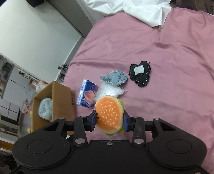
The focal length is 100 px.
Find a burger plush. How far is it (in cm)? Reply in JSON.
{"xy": [109, 115], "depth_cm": 12.1}
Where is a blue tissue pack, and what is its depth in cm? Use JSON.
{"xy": [87, 95], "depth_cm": 25.5}
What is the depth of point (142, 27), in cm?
29.3
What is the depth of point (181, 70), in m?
0.179
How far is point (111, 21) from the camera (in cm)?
39.9
